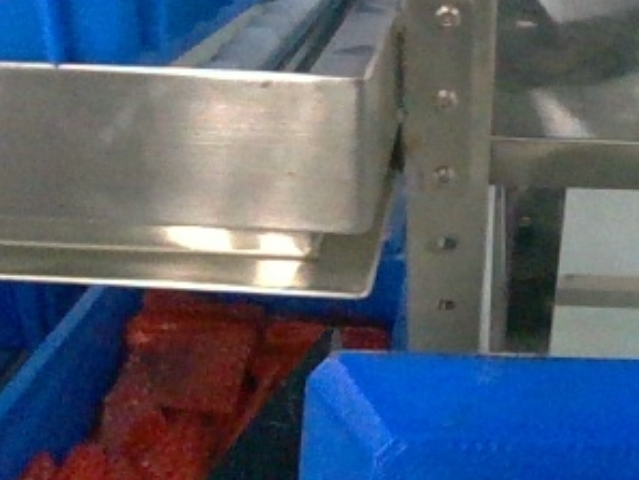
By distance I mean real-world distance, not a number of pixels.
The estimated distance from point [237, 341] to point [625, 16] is 21 inches.
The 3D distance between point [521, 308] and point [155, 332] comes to 16 inches.
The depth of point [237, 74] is 14 inches.
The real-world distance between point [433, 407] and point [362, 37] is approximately 14 inches.
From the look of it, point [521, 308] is 36 inches from the camera.
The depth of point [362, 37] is 16 inches.
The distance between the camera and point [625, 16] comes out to 30 inches.
